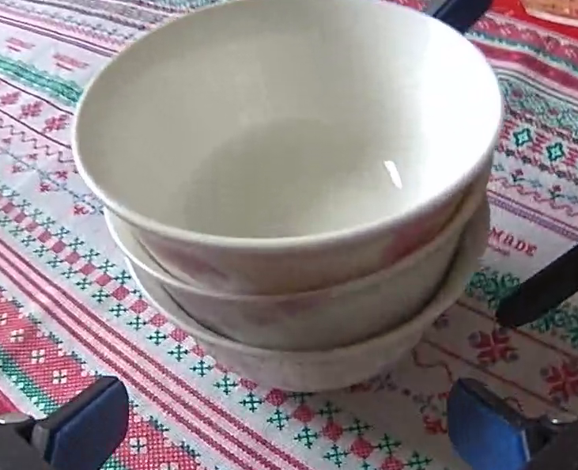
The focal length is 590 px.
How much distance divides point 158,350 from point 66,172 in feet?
0.403

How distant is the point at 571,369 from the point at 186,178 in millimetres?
146

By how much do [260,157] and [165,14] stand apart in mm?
255

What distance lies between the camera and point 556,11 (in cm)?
39.4

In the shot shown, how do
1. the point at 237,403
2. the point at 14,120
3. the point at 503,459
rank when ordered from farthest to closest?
1. the point at 14,120
2. the point at 237,403
3. the point at 503,459

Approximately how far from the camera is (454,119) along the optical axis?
0.161 meters

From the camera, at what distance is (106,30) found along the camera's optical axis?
15.19 inches

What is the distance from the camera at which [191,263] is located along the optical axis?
0.121 m

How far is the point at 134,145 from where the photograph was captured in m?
0.165

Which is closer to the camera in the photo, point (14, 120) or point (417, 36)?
point (417, 36)

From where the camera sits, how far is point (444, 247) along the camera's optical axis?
135 mm

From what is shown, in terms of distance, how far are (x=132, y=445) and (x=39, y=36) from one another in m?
0.336

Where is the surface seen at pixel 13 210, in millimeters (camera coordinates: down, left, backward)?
(-12, 134, -266)

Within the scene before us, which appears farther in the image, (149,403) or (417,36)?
(149,403)

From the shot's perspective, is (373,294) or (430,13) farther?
(430,13)

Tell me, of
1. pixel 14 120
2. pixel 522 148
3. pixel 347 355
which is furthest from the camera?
pixel 14 120

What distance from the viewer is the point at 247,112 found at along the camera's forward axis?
19.3 cm

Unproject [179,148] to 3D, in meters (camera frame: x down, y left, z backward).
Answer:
(-0.027, 0.034, -0.181)

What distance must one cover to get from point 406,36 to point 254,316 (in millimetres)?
100

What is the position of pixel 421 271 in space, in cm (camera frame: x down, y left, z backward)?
(0.8, -3.0, -13.3)

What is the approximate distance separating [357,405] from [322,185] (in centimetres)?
7.3

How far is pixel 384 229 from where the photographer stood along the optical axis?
112 mm

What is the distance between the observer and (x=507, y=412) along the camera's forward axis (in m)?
0.118
